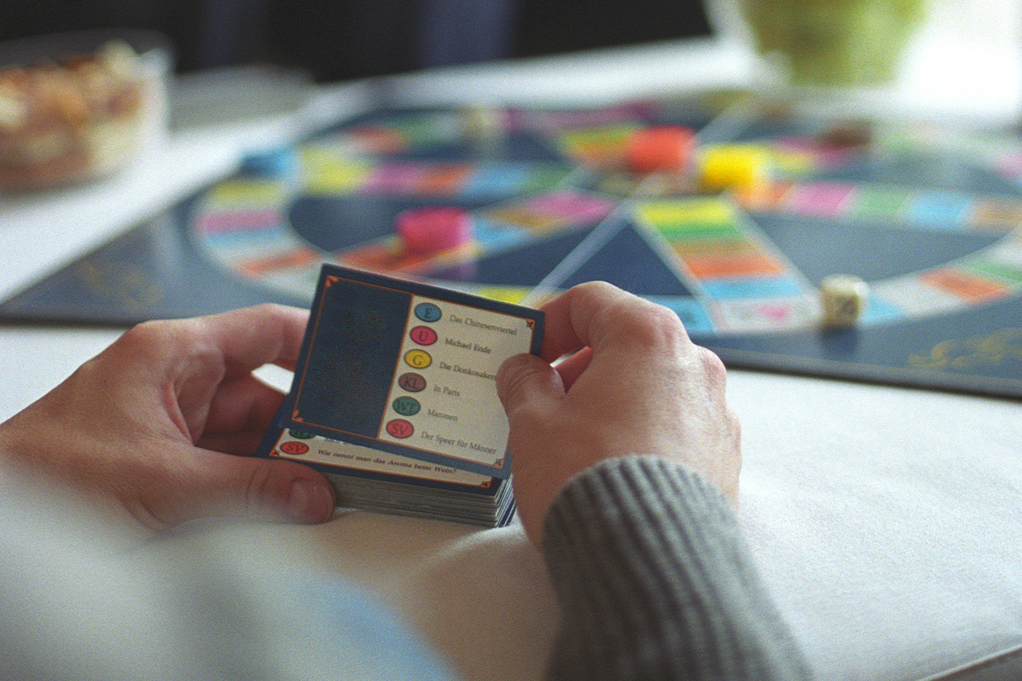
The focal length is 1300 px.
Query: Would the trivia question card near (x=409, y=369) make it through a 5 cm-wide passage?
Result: No.
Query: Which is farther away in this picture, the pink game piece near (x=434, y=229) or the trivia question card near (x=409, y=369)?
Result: From the camera's viewpoint, the farther of the pink game piece near (x=434, y=229) and the trivia question card near (x=409, y=369) is the pink game piece.
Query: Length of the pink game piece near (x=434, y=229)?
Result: Judging from the image, the pink game piece near (x=434, y=229) is about 3.8 cm long.
